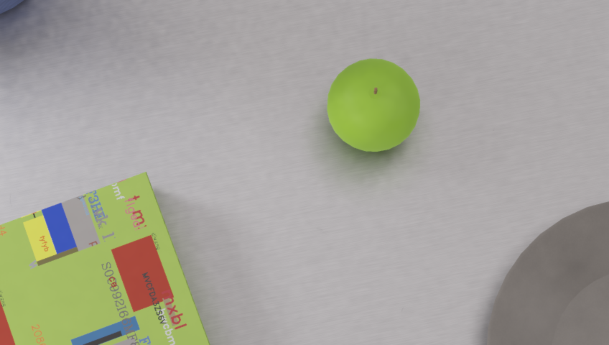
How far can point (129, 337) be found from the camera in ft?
4.381

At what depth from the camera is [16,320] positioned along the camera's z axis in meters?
1.338

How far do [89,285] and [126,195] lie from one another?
7.5cm

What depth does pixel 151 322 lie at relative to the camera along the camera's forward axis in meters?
1.338

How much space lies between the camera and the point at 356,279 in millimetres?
1398

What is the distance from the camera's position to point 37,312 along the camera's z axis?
4.395 feet

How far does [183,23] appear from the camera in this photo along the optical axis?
1.449 metres

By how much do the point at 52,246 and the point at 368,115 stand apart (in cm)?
26.0

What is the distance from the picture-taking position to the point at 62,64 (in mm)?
1440

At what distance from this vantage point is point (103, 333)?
4.383 ft

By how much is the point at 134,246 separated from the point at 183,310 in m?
0.061

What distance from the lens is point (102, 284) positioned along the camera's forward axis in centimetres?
134.5

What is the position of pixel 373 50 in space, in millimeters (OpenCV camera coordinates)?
(56, -99, 1444)

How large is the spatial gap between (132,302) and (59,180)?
135 millimetres

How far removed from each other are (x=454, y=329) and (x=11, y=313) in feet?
1.119

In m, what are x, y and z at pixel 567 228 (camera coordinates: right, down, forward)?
(0.204, 0.044, 1.386)

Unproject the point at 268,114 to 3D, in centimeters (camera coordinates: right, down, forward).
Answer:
(-2.9, -4.6, 143.1)

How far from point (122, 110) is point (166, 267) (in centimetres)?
15.2
